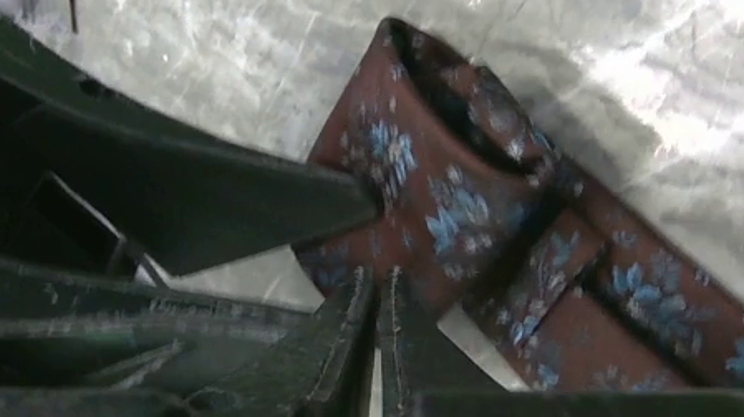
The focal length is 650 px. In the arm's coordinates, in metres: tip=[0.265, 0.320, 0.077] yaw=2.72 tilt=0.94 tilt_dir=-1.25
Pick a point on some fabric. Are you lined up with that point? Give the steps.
Fabric: pixel (496, 225)
Going straight down, the gripper lands at: (493, 239)
Gap right in the picture ~ 0.017 m
Gap up in the picture ~ 0.012 m
Picture right, in the arm's axes = (cos(yaw), sin(yaw)) = (cos(2.72), sin(2.72)) = (-0.912, 0.409)
Picture up, in the arm's axes = (-sin(yaw), cos(yaw)) = (-0.409, -0.912)
Move = gap right * picture right + gap up * picture up = 0.017 * (-0.912, 0.409) + 0.012 * (-0.409, -0.912) = (-0.020, -0.004) m
Target = tip + move = (0.265, 0.320) + (-0.020, -0.004) = (0.245, 0.316) m
Length of the move = sqrt((-0.020)**2 + (-0.004)**2) = 0.02040 m
Lined up (within 0.02 m)? 0.02040 >= 0.02, so no
